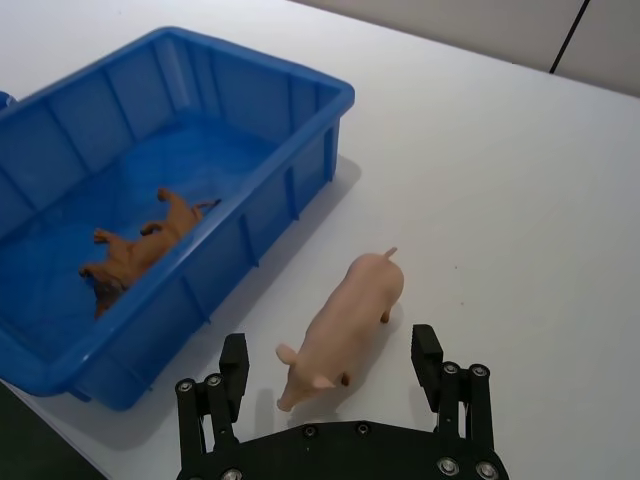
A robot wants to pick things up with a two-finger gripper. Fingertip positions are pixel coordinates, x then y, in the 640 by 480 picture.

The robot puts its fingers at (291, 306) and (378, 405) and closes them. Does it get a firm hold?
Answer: Yes

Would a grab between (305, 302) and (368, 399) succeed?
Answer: Yes

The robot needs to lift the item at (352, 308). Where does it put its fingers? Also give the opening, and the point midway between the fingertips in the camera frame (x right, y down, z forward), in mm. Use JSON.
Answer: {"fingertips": [[301, 320], [380, 373]], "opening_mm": 50, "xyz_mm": [11, 55, 207]}

